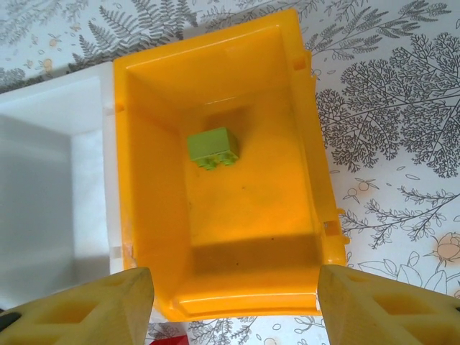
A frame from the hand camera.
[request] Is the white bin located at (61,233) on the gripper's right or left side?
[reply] Left.
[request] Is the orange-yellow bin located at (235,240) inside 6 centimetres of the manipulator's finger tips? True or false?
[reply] False.
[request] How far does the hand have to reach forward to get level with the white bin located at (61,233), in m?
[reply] 0.131 metres.
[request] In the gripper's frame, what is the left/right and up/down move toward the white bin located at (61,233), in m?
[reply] Left 0.151 metres / down 0.081 metres.
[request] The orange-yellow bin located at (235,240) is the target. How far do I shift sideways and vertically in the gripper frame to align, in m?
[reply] Right 0.002 metres / down 0.071 metres.
